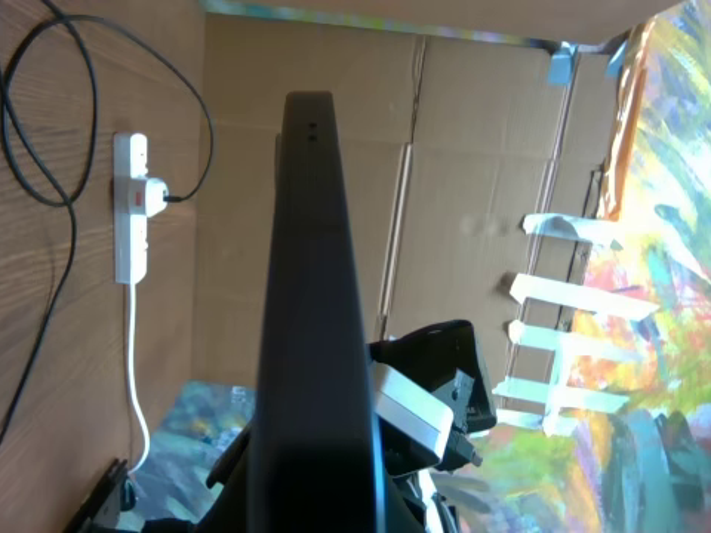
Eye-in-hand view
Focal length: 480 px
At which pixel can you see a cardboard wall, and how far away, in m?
(465, 163), 1.029 m

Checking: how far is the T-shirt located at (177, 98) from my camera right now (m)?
This photo doesn't show any T-shirt.

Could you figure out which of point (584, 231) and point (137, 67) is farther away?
Point (584, 231) is further.

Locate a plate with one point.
I can't tell, because I don't see any plate.

